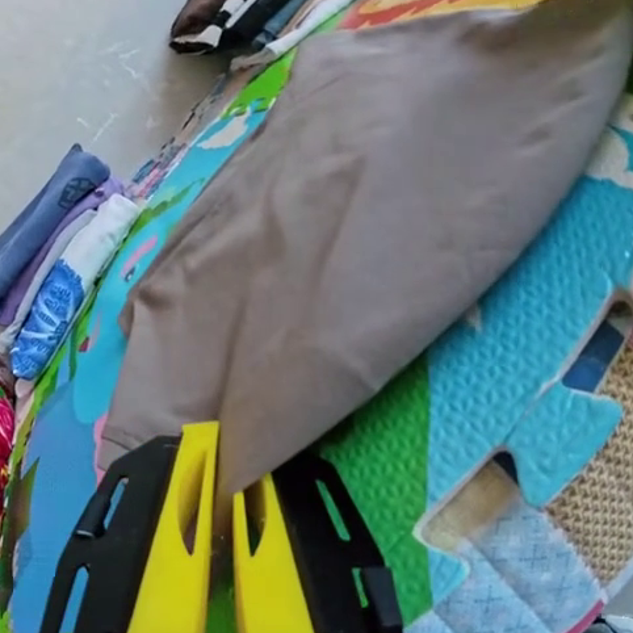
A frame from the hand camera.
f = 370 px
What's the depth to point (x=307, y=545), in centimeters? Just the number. 7
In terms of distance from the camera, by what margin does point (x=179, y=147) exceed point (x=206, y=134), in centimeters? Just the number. 19
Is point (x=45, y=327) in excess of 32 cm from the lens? yes
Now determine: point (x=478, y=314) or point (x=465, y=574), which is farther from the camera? point (x=478, y=314)
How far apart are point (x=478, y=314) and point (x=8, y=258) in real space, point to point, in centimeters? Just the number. 80
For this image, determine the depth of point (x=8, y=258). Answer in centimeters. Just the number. 58
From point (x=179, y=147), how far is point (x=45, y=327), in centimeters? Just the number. 56
